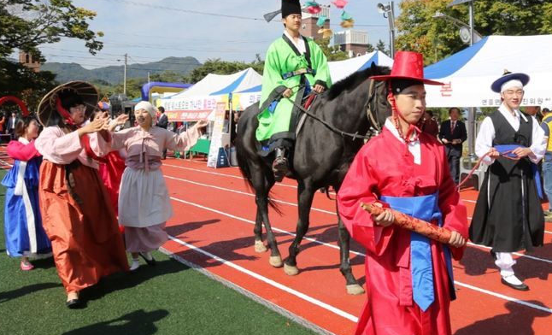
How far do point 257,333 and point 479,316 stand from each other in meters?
1.94

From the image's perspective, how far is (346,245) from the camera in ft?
14.8

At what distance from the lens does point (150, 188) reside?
16.6ft

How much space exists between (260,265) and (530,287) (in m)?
2.88

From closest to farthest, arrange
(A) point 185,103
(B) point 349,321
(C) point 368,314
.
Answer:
(C) point 368,314
(B) point 349,321
(A) point 185,103

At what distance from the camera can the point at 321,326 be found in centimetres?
376

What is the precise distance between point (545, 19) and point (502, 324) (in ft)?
87.1

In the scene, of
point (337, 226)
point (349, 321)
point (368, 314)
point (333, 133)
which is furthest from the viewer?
point (337, 226)

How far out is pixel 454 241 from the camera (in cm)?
236

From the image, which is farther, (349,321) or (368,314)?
(349,321)

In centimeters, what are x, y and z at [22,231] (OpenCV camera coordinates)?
(-286, 72, 527)

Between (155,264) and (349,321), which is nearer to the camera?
(349,321)

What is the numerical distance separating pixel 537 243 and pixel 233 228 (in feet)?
13.9

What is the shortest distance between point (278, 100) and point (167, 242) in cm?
269

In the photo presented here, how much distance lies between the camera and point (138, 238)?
511 centimetres

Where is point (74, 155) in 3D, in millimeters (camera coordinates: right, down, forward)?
(-1759, -109, 4065)

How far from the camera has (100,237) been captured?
4.54m

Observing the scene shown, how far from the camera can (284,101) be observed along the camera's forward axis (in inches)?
200

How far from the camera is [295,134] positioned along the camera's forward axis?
16.2 feet

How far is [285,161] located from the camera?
4.91 metres

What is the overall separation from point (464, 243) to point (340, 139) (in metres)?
2.35

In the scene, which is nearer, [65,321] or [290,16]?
[65,321]

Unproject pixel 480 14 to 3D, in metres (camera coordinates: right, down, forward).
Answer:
(12.22, -9.16, 27.33)
